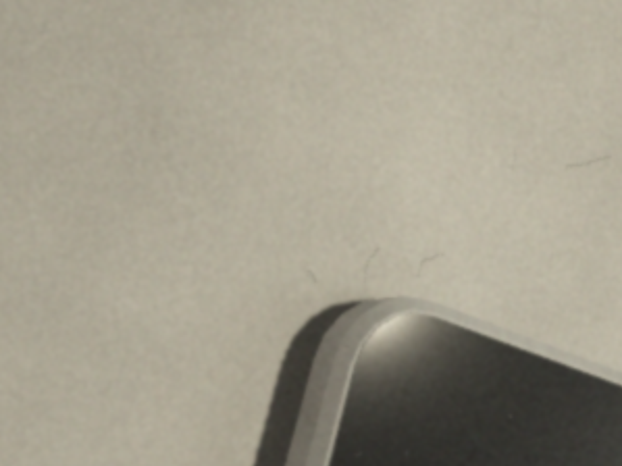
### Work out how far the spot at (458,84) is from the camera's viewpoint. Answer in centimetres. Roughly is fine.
I'd estimate 14 centimetres.

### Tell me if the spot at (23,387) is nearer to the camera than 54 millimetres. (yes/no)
no

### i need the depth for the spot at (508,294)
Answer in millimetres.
It's roughly 137 millimetres from the lens.

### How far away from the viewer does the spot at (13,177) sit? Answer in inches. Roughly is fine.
I'd estimate 4 inches.

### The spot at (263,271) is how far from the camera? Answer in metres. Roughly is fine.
I'd estimate 0.12 metres.

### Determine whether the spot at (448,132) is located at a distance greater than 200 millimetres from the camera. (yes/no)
no

